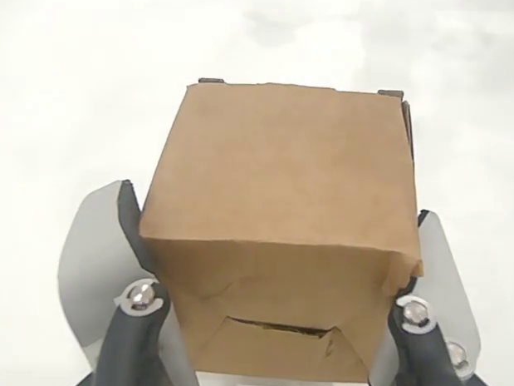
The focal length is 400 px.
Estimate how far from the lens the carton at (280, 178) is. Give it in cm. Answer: The carton at (280, 178) sits about 11.5 cm away.
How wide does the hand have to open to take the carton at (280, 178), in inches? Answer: Somewhere near 2.8 in.
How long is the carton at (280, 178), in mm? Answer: Somewhere around 104 mm.
